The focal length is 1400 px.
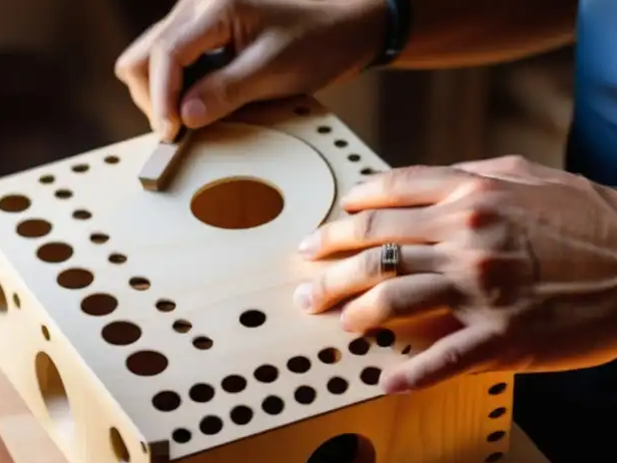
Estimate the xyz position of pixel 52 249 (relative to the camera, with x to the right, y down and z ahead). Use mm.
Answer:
(-171, 12, 936)

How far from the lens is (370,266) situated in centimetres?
84

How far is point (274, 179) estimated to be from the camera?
0.98 meters

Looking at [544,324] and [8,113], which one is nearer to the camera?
[544,324]

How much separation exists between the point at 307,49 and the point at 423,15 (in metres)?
0.16

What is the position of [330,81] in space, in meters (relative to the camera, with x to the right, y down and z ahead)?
(0.02, -0.12, 1.12)

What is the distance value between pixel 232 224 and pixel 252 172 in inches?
2.4

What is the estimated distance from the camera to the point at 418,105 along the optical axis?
2.17m

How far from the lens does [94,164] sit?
1.00 metres

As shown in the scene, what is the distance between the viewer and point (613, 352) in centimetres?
86

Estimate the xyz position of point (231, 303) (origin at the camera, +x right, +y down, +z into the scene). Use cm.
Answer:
(-5, 4, 87)

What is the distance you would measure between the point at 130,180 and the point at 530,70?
1328mm

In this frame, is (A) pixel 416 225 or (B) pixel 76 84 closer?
(A) pixel 416 225

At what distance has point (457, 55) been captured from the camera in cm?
127

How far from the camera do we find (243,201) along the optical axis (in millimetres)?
1029

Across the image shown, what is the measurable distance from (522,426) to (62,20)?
3.92 ft

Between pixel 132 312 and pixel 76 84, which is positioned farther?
pixel 76 84

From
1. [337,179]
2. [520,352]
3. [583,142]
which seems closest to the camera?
[520,352]

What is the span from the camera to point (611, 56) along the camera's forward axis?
112 centimetres

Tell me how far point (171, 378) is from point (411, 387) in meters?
0.14

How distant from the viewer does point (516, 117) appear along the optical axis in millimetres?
2236

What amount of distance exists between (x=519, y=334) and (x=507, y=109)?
4.76ft

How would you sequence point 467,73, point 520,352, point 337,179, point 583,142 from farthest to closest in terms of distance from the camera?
1. point 467,73
2. point 583,142
3. point 337,179
4. point 520,352
